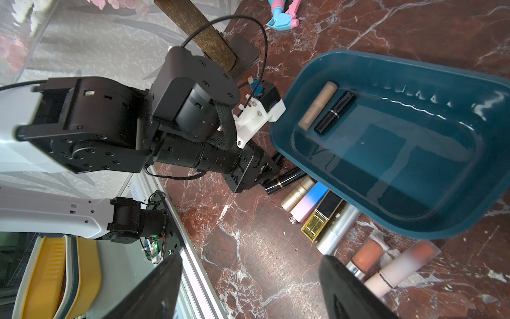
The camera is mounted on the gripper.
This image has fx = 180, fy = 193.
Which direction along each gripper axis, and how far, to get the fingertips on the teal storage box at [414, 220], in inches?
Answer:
Right 7.8 in, then down 2.7 in, then forward 4.0 in.
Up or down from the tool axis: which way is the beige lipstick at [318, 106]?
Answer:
Up.
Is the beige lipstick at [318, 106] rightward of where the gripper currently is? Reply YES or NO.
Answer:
YES.
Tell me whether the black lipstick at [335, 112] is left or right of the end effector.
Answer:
Right.
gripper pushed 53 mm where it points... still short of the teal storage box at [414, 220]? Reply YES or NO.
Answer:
YES.
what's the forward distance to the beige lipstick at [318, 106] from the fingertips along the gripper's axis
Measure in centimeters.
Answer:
~25.3 cm.
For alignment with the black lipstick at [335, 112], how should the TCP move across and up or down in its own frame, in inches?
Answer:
Right 5.4 in, then up 0.9 in.
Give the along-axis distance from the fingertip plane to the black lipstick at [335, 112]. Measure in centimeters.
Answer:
~22.8 cm.
